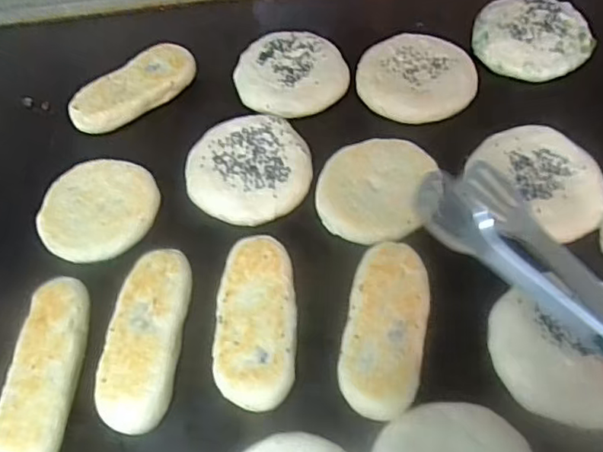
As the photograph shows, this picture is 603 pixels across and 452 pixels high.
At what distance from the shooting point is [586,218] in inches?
20.62

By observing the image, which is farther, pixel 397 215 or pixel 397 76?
pixel 397 76

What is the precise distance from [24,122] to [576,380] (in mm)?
600

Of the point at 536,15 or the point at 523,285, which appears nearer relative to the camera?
the point at 523,285

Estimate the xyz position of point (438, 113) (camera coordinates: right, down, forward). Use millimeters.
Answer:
(143, -118, 609)

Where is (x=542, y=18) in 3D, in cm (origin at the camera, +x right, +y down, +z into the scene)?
(27.3, -23.5, 66.2)

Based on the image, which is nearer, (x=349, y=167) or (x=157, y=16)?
(x=349, y=167)

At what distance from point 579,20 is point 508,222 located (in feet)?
1.105

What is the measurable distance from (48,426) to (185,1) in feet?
1.819

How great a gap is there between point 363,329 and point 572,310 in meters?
0.156

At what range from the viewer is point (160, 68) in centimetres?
65.3

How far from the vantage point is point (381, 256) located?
0.497 meters

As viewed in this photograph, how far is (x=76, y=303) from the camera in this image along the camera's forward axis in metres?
0.494

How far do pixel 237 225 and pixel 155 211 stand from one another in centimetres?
8.1

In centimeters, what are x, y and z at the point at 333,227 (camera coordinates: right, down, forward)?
(2.9, 0.1, 53.7)

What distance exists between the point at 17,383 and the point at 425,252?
1.149 feet

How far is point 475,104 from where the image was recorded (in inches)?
24.54

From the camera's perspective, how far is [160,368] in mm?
455

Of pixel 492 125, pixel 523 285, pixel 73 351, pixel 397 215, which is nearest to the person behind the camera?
pixel 523 285

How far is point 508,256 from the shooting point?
40.2 cm

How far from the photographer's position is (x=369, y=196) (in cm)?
54.9

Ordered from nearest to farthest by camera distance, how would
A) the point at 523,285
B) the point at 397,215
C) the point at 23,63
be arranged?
1. the point at 523,285
2. the point at 397,215
3. the point at 23,63

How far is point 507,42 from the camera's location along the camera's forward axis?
0.647 metres
